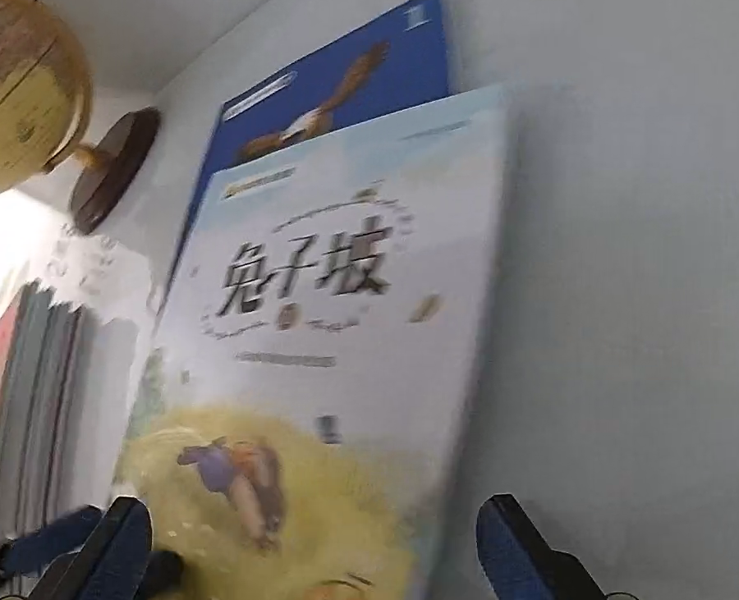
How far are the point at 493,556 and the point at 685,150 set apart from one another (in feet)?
0.411

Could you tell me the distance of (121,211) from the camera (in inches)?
14.75

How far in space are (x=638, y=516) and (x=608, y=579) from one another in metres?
0.016

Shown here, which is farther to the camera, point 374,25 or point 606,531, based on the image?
point 374,25

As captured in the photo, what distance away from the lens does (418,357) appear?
0.151 meters

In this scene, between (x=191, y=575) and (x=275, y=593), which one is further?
(x=191, y=575)

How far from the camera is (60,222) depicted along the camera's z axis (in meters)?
0.505

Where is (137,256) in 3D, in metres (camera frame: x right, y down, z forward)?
(-0.154, -0.033, 0.313)

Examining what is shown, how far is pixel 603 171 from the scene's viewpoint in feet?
0.460

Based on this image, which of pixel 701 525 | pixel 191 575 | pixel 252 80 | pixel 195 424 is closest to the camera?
pixel 701 525

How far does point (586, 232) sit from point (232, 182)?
19.0 centimetres

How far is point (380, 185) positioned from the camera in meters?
0.193

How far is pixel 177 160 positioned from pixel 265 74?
9.0 centimetres

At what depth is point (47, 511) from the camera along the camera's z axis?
254 mm

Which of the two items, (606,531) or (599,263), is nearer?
(606,531)

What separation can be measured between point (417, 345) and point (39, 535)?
0.154 meters

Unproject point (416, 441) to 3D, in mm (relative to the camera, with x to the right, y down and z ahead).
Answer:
(14, 40, 138)

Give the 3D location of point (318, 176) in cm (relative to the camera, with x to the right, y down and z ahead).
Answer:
(-2.2, -5.5, 21.8)

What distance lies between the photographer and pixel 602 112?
0.149 m

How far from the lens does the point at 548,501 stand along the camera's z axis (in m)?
0.111

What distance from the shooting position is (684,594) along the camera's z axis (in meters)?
0.081

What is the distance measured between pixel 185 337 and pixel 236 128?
0.143 m

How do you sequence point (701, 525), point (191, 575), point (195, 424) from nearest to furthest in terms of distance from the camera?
point (701, 525) → point (191, 575) → point (195, 424)
